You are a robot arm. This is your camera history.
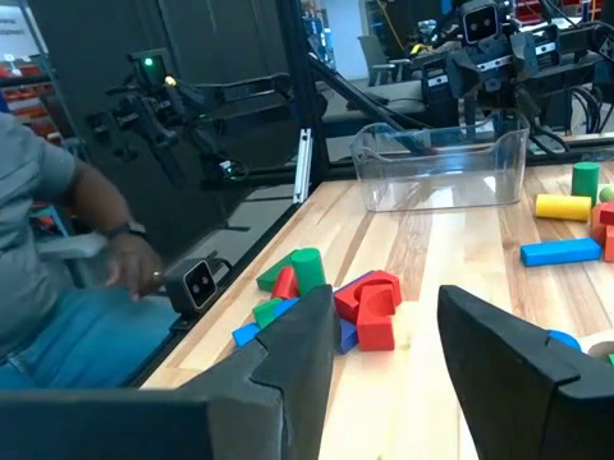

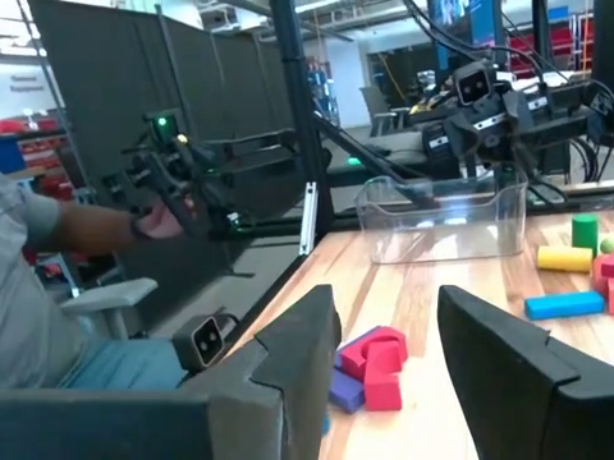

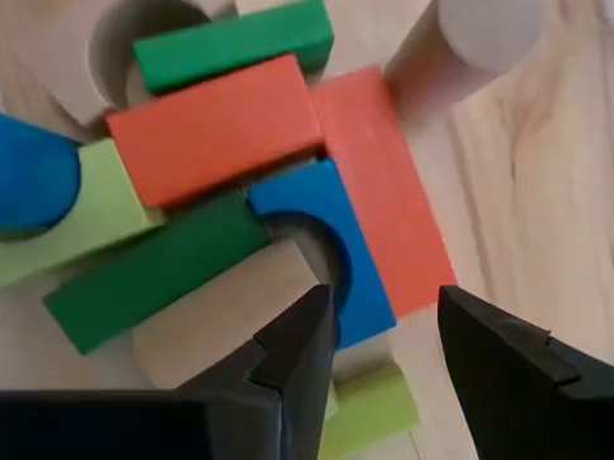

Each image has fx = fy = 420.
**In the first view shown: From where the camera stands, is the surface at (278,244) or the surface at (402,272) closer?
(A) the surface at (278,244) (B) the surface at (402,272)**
B

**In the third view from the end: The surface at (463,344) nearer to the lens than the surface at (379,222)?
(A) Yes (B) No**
A

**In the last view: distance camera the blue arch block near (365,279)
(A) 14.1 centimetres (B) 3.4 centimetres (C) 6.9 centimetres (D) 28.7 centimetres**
A

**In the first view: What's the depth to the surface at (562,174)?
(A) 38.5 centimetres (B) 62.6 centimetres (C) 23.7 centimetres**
B

